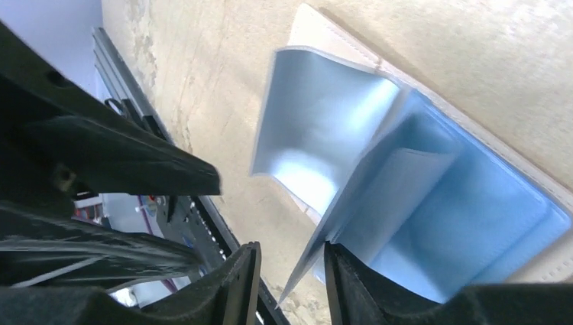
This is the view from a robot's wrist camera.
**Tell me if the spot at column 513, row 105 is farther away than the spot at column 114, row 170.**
nope

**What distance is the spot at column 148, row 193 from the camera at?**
0.171 m

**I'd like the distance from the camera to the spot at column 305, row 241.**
0.220 m

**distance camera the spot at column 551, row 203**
0.100 m

